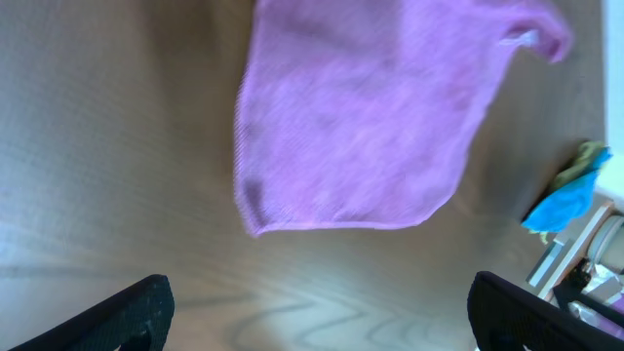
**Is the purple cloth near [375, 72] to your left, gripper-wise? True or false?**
false

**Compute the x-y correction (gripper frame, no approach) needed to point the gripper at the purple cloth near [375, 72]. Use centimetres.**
right: 5.0 cm, then up: 3.5 cm

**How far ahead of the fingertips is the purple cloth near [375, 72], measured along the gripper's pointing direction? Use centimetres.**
approx. 19.6 cm

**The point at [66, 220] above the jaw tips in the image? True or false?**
true

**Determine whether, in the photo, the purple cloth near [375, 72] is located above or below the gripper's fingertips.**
above

